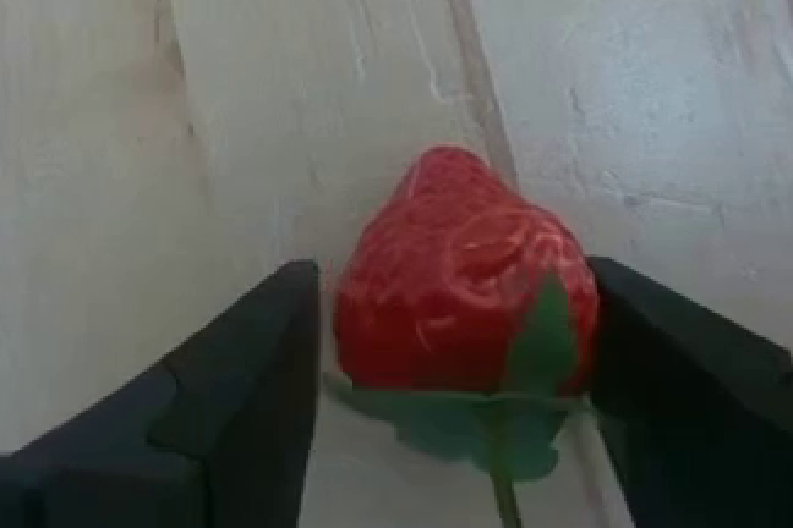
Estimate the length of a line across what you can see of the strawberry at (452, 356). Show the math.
Actual size ≈ 2.9 cm
Endpoints: (333, 322), (582, 395)
Size in pixels = √((582 − 333)² + (395 − 322)²) = 259 px
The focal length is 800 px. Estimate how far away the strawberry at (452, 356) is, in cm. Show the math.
Distance = focal length × actual size ÷ size in pixels = 800 × 2.9 ÷ 259 = 9.0 cm
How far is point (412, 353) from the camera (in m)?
0.09
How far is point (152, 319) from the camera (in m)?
0.12
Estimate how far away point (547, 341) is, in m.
0.08
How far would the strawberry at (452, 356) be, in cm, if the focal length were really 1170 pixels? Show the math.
Distance = focal length × actual size ÷ size in pixels = 1170 × 2.9 ÷ 259 = 13.1 cm
